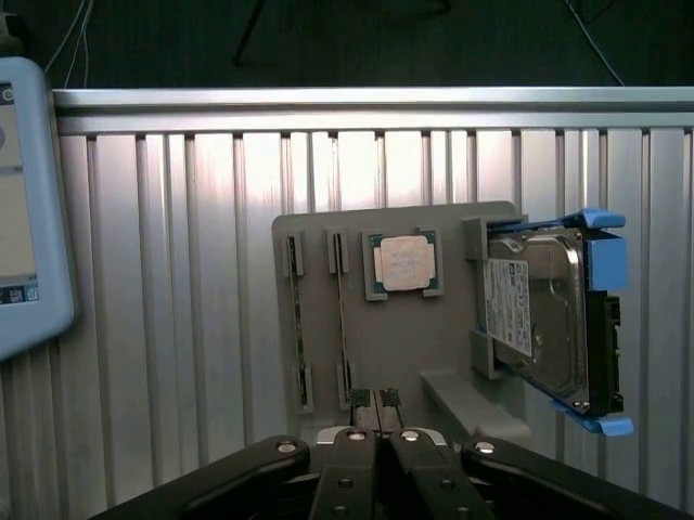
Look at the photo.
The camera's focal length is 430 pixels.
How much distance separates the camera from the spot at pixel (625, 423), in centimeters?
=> ~21.3cm
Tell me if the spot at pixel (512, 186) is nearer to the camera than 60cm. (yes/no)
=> yes
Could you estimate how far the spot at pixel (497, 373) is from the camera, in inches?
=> ~13.0in
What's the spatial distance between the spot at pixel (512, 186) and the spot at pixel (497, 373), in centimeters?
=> ~16.0cm
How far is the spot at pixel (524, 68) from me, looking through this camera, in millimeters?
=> ~1210mm
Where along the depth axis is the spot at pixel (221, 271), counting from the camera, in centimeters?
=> ~35.9cm
